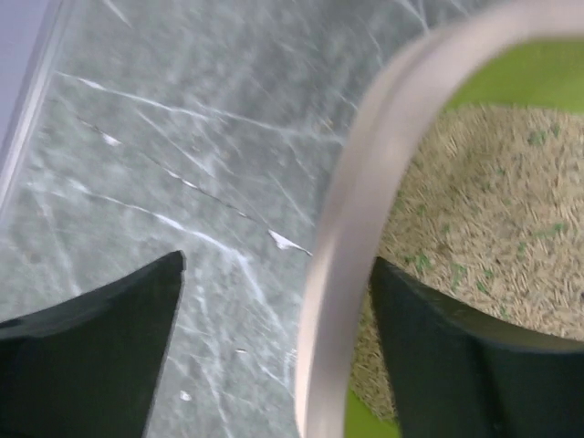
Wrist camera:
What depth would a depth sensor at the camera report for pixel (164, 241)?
33 centimetres.

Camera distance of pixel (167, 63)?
32 centimetres.

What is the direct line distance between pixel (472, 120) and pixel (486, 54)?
14 centimetres.

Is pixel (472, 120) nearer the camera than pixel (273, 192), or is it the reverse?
Pixel (472, 120).

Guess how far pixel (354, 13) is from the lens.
27 centimetres.

